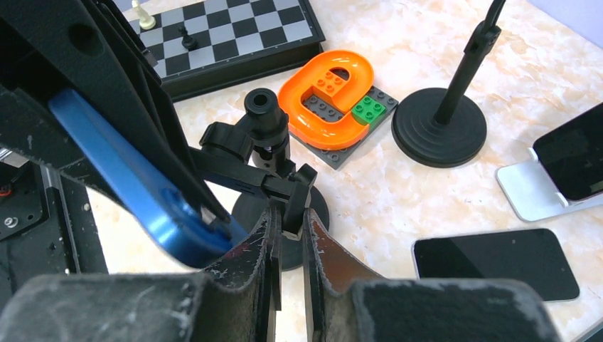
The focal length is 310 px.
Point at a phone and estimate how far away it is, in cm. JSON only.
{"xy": [520, 256], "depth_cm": 31.1}
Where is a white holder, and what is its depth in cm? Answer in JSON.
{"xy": [537, 199], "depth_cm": 33.4}
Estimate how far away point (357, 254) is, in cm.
33.6
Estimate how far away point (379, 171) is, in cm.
37.6
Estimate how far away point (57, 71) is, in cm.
9.3
